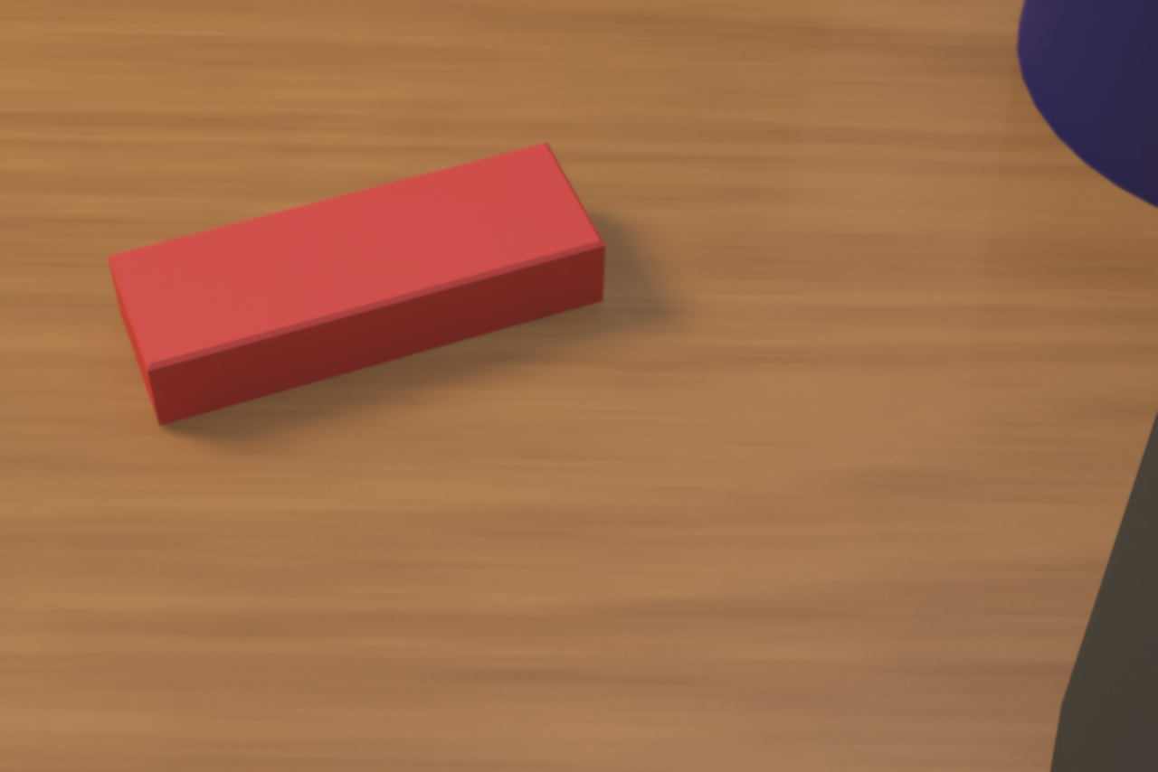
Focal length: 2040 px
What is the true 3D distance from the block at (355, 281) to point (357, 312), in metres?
0.007 metres
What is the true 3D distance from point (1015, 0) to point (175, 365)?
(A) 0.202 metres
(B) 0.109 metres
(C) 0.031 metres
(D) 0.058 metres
(A)
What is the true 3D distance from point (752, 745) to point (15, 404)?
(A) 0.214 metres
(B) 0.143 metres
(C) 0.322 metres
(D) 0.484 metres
(B)
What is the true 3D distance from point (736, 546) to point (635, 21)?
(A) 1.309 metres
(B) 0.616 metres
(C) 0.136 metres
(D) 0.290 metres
(C)
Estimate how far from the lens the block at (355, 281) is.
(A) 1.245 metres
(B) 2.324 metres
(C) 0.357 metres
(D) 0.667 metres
(C)
